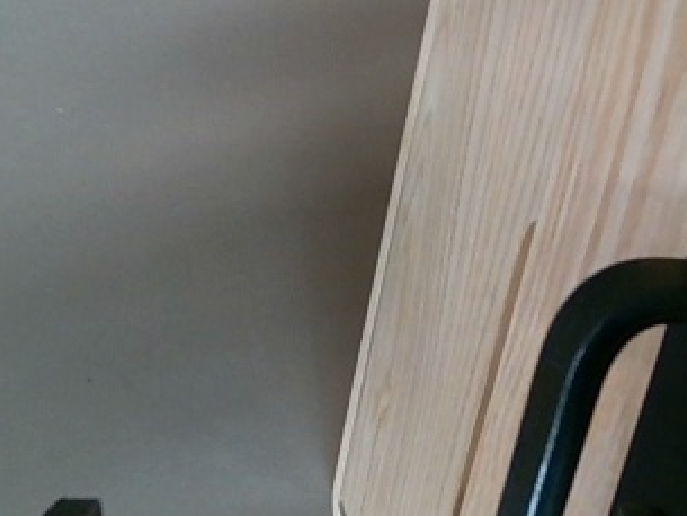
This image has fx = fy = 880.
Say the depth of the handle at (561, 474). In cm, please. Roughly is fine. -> 15 centimeters.
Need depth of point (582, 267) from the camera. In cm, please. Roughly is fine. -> 21 centimeters.
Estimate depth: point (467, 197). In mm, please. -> 301 millimeters.
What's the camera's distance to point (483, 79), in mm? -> 293 millimeters.
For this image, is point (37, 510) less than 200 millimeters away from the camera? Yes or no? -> No.
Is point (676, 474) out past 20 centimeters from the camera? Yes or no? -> No.
